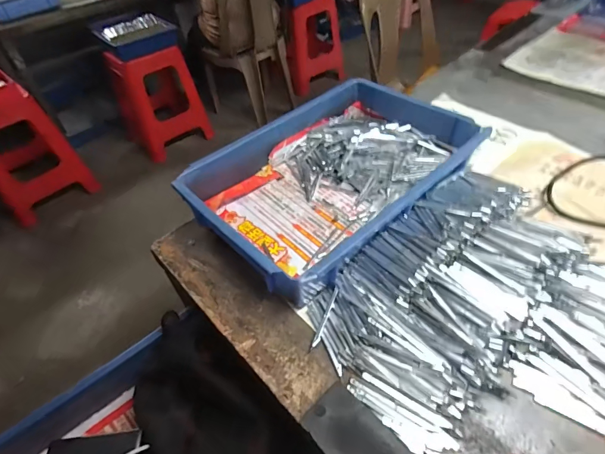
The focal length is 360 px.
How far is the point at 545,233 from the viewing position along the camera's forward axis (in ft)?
1.671

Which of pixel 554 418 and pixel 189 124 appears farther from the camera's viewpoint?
pixel 189 124

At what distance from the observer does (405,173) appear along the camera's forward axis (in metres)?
0.615

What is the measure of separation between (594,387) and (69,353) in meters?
1.285

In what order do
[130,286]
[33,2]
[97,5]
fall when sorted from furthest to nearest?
[97,5]
[33,2]
[130,286]

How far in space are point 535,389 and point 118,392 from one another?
1.867ft

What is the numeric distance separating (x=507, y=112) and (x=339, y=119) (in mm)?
359

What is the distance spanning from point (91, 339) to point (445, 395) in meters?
1.128

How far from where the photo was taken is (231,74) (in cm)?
197.7

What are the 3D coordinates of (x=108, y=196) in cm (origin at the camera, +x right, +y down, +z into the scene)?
(-88.7, -13.8, 163.8)

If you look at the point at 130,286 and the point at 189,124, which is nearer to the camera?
the point at 130,286

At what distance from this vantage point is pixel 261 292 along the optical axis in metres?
0.482

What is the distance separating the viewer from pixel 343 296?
1.490 ft

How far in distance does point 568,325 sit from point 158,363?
0.529 metres

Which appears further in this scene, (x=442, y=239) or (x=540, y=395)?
(x=442, y=239)

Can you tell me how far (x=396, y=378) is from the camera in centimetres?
38.4

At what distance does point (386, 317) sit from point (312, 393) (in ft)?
0.385

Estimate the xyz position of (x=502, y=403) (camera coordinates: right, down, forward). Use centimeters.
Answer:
(20.1, 17.7, 37.3)

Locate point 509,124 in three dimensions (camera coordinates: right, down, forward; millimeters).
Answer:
(403, -200, 724)

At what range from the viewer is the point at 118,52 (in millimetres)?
1630

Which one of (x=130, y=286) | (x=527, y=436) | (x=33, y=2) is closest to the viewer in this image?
(x=527, y=436)

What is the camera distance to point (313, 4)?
2129mm

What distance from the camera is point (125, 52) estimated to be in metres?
1.623
